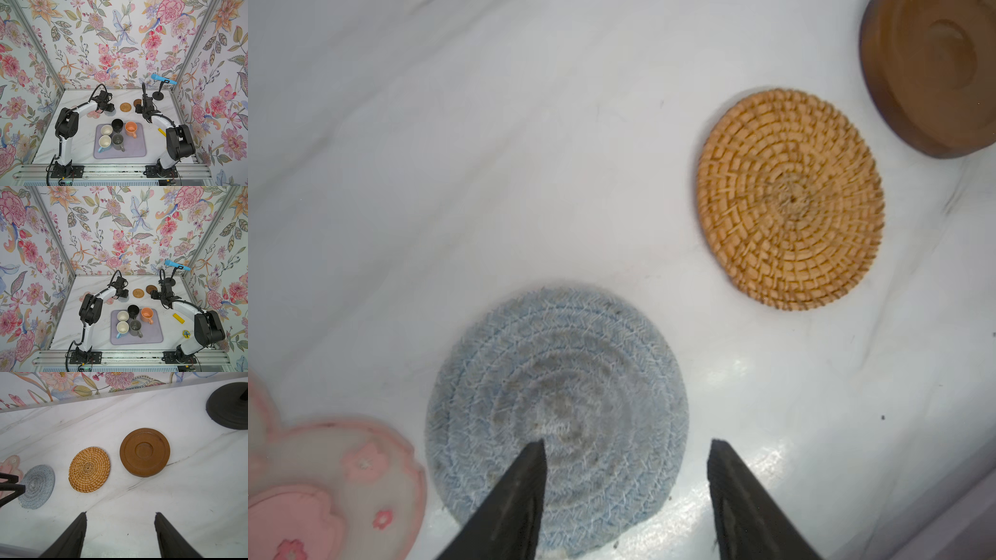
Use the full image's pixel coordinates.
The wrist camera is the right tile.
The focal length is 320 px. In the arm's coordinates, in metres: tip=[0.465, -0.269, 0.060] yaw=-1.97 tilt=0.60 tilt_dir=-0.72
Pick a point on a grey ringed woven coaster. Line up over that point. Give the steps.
Grey ringed woven coaster: at (557, 392)
Spot straight below the gripper: (608, 413)
Gap right in the image: about -0.021 m
Gap up in the image: about 0.009 m
Image right, in the arm's axes = (cos(yaw), sin(yaw)) = (cos(-1.97), sin(-1.97)) = (-0.389, -0.921)
Image up, in the arm's axes = (-sin(yaw), cos(yaw)) = (0.921, -0.389)
Move = gap right * image right + gap up * image up = -0.021 * (-0.389, -0.921) + 0.009 * (0.921, -0.389) = (0.016, 0.016) m
Goal = tip + move = (0.465, -0.269) + (0.016, 0.016) = (0.481, -0.253) m
Length of the move = sqrt(0.016^2 + 0.016^2) = 0.023 m
Already lined up (within 0.02 m)? 0.023 >= 0.02, so no
